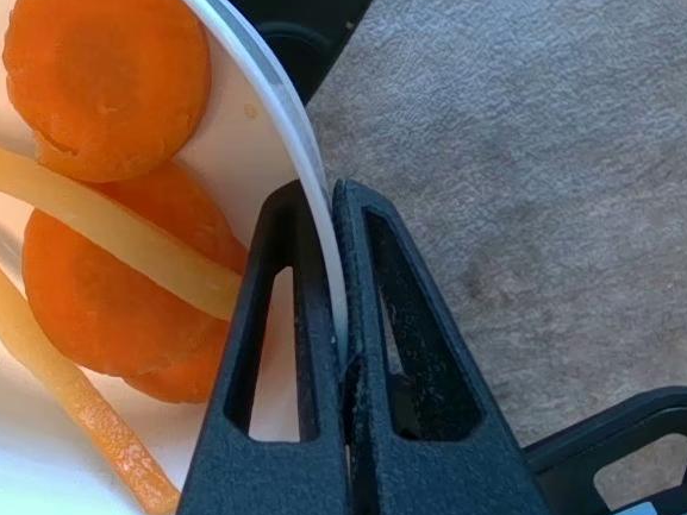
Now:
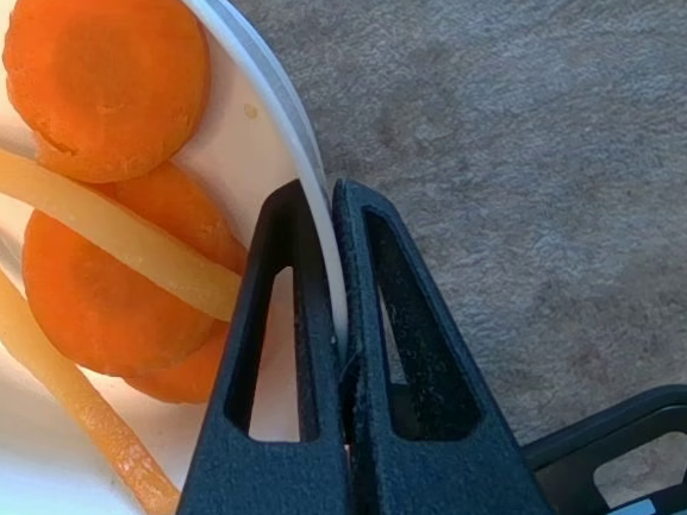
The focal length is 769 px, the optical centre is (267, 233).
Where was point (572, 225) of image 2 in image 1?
[650, 373]
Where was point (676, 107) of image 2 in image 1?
out of view
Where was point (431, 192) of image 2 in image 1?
[515, 341]
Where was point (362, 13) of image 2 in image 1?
[452, 173]
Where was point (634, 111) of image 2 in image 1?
out of view
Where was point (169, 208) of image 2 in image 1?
moved
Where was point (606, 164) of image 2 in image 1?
[686, 318]
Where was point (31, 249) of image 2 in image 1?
moved
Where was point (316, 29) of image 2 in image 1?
[406, 186]
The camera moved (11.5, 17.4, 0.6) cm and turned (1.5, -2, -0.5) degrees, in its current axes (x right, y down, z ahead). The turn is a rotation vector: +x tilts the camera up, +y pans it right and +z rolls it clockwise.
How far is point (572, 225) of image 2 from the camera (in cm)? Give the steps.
In image 1: (650, 373)
Lens distortion: small
Without the rotation = (650, 373) rotated by (-1.5, 2, 0.5) degrees = (685, 400)
Disparity in y = 400 - 225 = 175 px
Pixels from centre = 400 - 233 = 167 px
Depth = (focal length * move down - pixels from centre * move ahead) / disparity = (769 * 17.4 - 167 * 0.6) / 175 = (13380.6 - 100.2) / 175 = 13280.4 / 175 = 75.9 cm
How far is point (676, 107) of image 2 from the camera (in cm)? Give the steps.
In image 1: out of view, so can't triangulate
Estimated depth: about 71.0 cm
